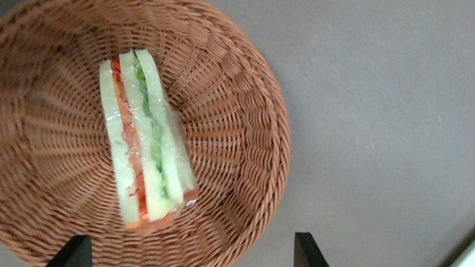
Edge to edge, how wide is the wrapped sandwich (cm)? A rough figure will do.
6
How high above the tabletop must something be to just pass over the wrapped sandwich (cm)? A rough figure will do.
13
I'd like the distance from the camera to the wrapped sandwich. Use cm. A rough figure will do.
25
